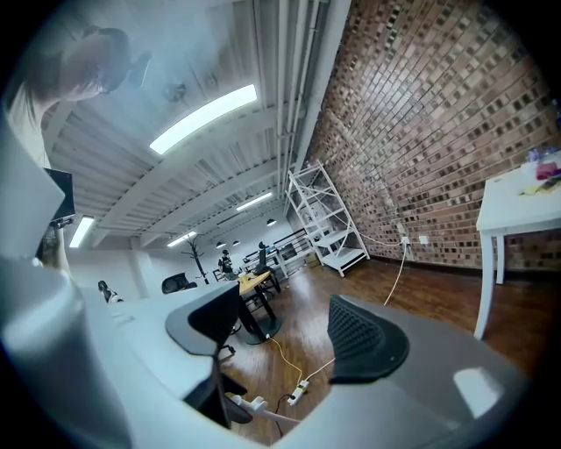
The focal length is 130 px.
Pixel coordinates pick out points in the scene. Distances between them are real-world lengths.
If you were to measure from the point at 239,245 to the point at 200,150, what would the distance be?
3.22 metres

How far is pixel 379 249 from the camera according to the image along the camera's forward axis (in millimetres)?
1685

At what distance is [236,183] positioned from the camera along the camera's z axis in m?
3.27

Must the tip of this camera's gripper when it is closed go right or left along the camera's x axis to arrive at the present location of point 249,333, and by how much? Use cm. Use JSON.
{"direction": "left", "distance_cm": 43.9}

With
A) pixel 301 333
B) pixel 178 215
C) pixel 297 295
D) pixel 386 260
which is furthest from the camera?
pixel 178 215

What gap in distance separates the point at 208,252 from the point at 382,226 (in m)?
4.82

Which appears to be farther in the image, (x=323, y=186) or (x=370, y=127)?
(x=323, y=186)

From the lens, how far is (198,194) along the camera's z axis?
10.268 ft

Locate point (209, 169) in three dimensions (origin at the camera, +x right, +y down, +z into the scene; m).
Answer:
(-1.544, -1.066, 2.531)

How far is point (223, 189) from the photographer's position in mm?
3243

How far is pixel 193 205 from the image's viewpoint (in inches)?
124.32

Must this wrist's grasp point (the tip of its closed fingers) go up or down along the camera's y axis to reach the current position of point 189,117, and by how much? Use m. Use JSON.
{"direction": "up", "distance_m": 0.995}

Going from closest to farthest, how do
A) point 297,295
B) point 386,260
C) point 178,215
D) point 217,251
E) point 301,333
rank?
point 301,333, point 386,260, point 297,295, point 178,215, point 217,251

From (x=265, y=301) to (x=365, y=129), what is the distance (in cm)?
244.3

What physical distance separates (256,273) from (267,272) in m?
0.19

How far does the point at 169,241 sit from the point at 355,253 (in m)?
5.40

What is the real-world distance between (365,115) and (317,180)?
1.67 m

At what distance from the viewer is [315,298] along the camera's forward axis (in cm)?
175.2

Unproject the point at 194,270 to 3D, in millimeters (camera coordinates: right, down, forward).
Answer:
(-3080, 1804, 4022)

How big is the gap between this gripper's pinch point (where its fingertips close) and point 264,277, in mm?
1414

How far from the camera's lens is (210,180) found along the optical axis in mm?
2893

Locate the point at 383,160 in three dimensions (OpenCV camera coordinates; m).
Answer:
(1.017, -0.593, 1.062)

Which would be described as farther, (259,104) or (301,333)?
(259,104)

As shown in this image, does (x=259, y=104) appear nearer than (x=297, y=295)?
Yes

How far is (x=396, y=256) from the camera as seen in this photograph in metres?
1.36

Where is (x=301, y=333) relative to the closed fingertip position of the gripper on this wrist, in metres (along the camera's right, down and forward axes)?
(0.220, 1.179, 1.054)

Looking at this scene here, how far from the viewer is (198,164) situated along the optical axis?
2218mm
